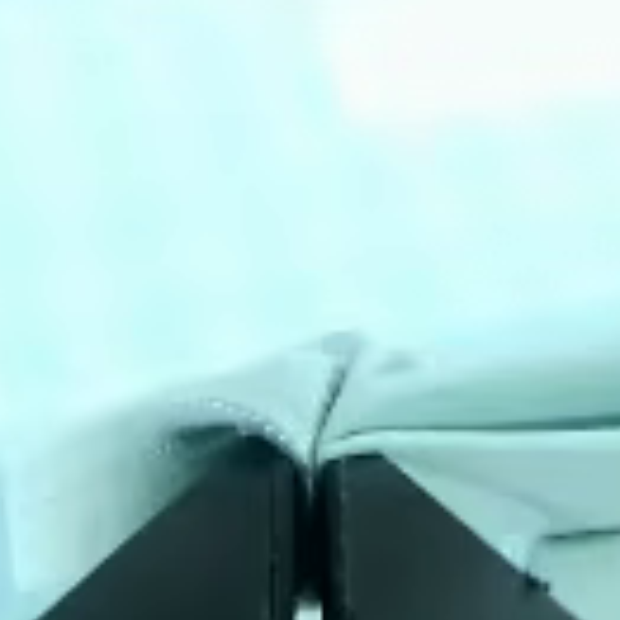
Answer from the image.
How far do you reckon the spot at x=433, y=2 is from the spot at x=456, y=196, in cm? 16.7 centimeters
What distance separates the spot at x=433, y=2 from the camera, in cm? 80.8 centimeters
Find the distance between the spot at x=177, y=196 and the spot at x=362, y=177. (in cm) 11.8 centimeters
Estimate, in the real 3D scene, the distance from the spot at x=456, y=59 to the spot at x=565, y=163. (in cm) 10.7 centimeters
Could you estimate how far the spot at x=456, y=196 is from the camera, in cm? 72.9 centimeters
How far away does the spot at x=177, y=196 sit from the point where this was shot, in cm? 70.3 centimeters
